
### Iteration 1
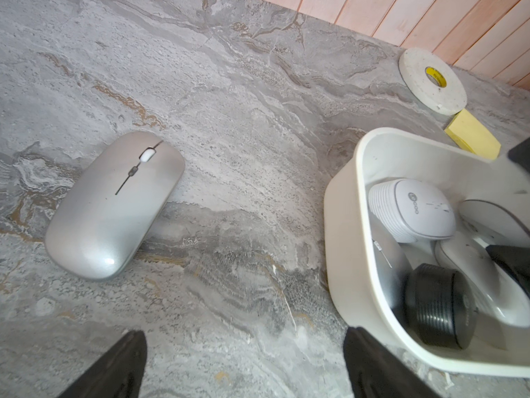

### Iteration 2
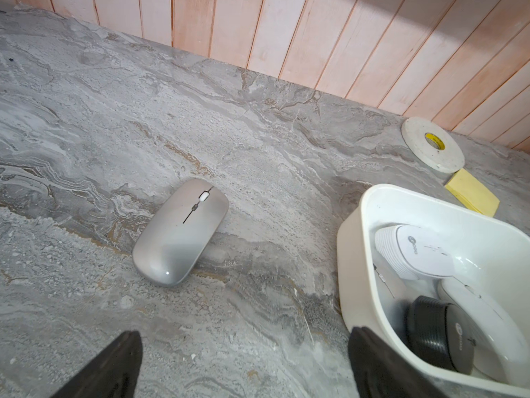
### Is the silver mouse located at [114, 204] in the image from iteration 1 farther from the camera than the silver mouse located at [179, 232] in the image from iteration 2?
No.

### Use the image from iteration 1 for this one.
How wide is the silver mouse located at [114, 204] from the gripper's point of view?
5.5 centimeters.

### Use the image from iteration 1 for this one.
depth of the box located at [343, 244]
17.2 centimeters.

